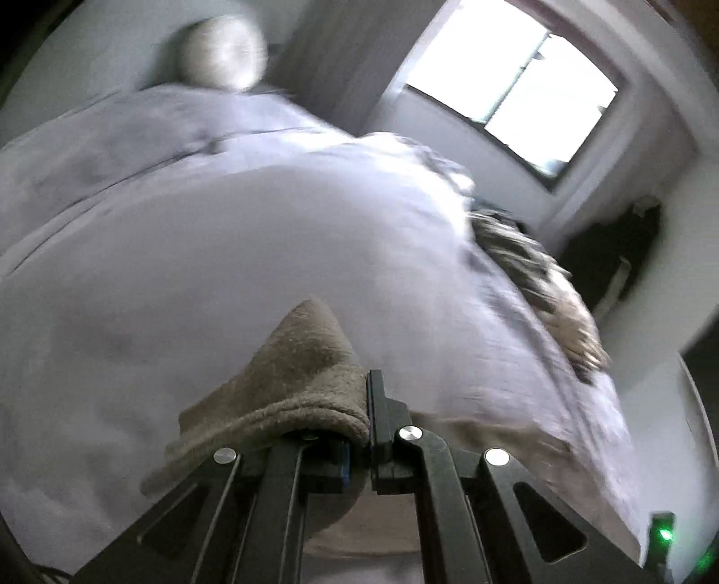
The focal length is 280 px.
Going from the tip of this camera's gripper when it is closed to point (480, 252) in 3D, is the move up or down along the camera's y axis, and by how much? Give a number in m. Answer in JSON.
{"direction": "up", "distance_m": 0.166}

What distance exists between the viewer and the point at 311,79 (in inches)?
49.02

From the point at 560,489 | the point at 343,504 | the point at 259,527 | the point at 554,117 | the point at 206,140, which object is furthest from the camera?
the point at 554,117

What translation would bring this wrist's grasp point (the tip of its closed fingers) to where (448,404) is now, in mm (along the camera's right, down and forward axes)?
(103, 80, 170)

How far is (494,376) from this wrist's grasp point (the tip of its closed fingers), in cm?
31.4

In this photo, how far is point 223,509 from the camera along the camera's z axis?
44 mm

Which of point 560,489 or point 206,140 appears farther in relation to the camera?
point 206,140

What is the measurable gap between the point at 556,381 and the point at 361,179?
22.24 inches

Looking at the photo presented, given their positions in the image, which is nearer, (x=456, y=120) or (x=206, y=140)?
(x=206, y=140)

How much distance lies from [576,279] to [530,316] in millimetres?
1436

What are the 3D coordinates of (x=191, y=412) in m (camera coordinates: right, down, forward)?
(-0.080, 0.050, 0.109)

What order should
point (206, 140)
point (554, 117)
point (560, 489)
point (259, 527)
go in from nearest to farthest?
point (259, 527) < point (560, 489) < point (206, 140) < point (554, 117)

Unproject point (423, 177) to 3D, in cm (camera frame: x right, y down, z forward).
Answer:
(20.0, -40.9, 80.2)

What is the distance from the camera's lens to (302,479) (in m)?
0.060

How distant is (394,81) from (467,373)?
1612 mm

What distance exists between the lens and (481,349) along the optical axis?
393 mm

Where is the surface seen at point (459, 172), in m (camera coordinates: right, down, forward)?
(0.417, -0.565, 1.023)

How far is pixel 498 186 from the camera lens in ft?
5.079

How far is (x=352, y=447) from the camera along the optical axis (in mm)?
75

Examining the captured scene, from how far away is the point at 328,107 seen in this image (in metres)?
1.337

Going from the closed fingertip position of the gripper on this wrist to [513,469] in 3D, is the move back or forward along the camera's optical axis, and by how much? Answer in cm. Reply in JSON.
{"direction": "back", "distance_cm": 7.7}

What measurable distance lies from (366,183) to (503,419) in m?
0.496

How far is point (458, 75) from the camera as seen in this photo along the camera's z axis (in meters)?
1.237

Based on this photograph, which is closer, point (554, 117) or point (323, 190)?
point (323, 190)

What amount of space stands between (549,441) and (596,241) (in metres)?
1.674

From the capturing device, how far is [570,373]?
0.436 metres

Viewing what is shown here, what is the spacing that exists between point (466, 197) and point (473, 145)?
0.931m
